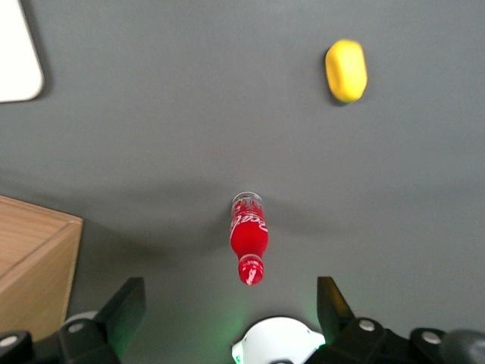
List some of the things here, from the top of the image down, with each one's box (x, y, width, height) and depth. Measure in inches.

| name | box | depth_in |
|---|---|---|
| white rectangular object | [0, 0, 44, 102] | 15.8 |
| yellow object | [325, 39, 43, 64] | 15.5 |
| red soda bottle | [230, 192, 38, 93] | 13.8 |
| wooden box | [0, 196, 83, 144] | 15.6 |

